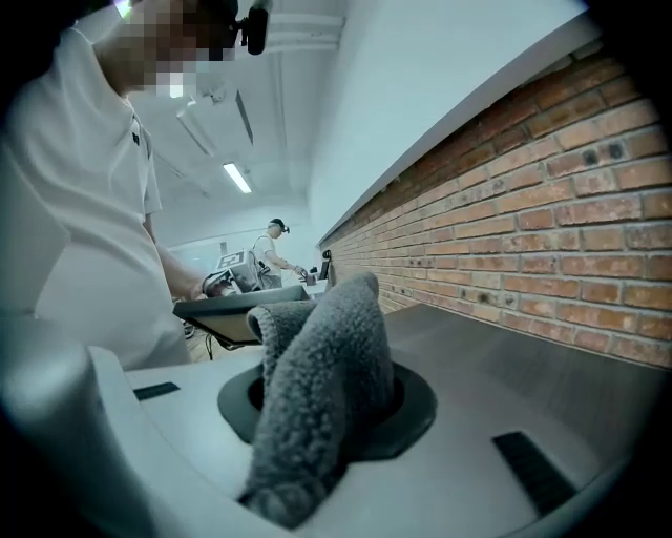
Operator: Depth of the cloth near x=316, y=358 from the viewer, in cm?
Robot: 5.9 cm
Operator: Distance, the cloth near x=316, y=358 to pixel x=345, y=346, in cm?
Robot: 1.4 cm
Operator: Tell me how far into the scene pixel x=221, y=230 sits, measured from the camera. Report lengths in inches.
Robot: 134.5 in
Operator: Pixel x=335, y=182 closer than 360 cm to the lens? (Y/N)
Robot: Y
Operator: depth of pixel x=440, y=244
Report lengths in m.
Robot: 0.622 m
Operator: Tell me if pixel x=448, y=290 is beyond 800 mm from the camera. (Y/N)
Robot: N
